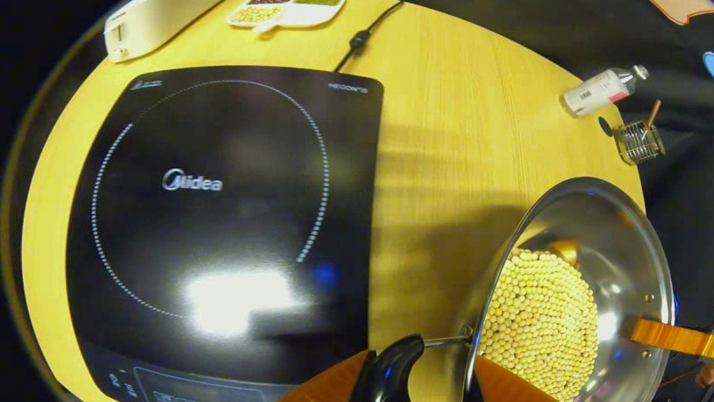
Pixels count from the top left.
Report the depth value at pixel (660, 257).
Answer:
134mm
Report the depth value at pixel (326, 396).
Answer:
85mm
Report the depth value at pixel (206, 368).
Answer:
145mm
